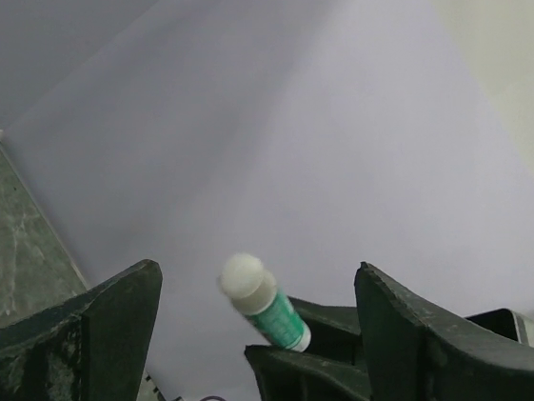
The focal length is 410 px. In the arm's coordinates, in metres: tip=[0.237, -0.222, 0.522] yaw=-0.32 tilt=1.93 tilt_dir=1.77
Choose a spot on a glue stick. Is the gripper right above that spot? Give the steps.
Glue stick: at (248, 285)
Where the gripper would land: (257, 268)
Gap right in the image ≈ 0.002 m
Gap up in the image ≈ -0.005 m
Image right, in the arm's axes = (cos(yaw), sin(yaw)) = (cos(-0.32), sin(-0.32)) = (0.949, -0.315)
Image up, in the arm's axes = (-sin(yaw), cos(yaw)) = (0.315, 0.949)
Move = gap right × image right + gap up × image up = 0.002 × (0.949, -0.315) + (-0.005) × (0.315, 0.949) = (0.000, -0.005) m
New position = tip + move = (0.237, -0.222) + (0.000, -0.005) = (0.237, -0.227) m
Distance to move = √(0.000² + (-0.005)²) = 0.005 m
Lined up (within 0.02 m)? 0.005 < 0.02, so yes
